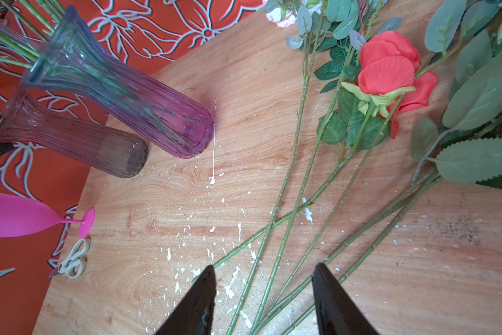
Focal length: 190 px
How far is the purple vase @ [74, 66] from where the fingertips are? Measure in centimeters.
My estimate: 28.0 centimeters.
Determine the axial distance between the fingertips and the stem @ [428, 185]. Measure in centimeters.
Approximately 8.4 centimeters.
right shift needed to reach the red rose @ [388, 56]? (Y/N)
Y
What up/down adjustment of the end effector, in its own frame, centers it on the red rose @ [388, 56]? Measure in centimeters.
Go 9.3 centimeters up.
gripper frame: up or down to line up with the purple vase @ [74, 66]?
Shift up.
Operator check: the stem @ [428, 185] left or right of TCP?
Going by the photo, right.
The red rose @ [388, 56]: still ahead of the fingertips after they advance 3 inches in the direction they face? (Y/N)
Y
